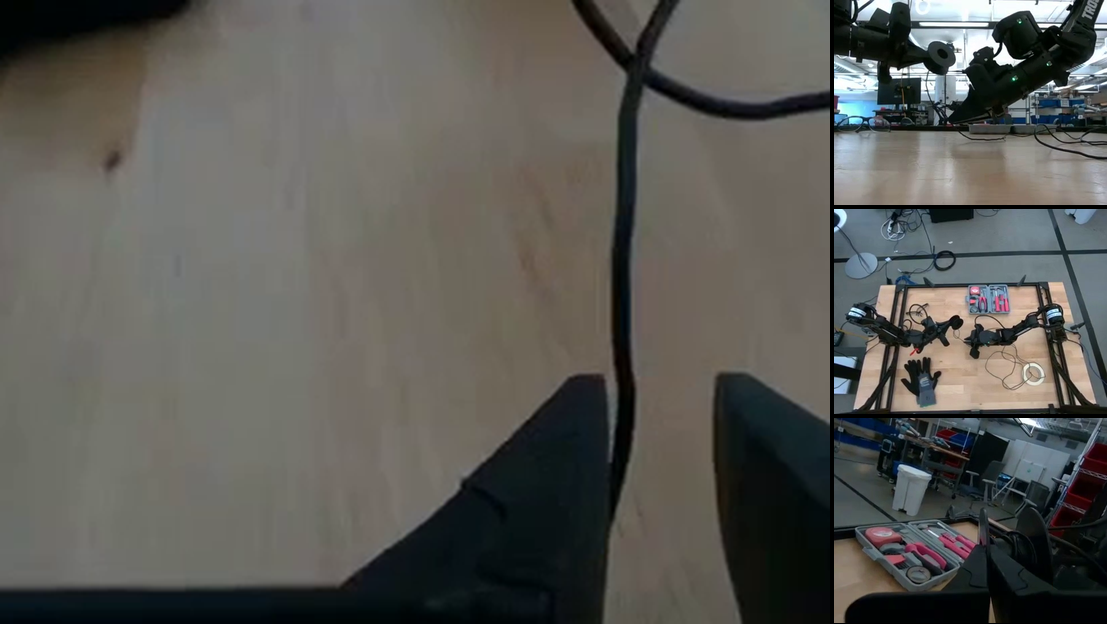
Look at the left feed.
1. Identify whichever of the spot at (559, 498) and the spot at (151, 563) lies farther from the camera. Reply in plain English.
Measured from the camera, the farther of the spot at (559, 498) and the spot at (151, 563) is the spot at (151, 563).
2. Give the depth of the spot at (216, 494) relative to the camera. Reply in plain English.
Along the camera's viewing axis, the spot at (216, 494) is 16.0 cm out.
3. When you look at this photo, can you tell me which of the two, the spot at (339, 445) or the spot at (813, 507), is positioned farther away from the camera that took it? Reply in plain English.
Of the two, the spot at (339, 445) and the spot at (813, 507), the farther is the spot at (339, 445).
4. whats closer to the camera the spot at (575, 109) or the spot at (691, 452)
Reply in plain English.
Measured from the camera, the closer of the spot at (575, 109) and the spot at (691, 452) is the spot at (691, 452).
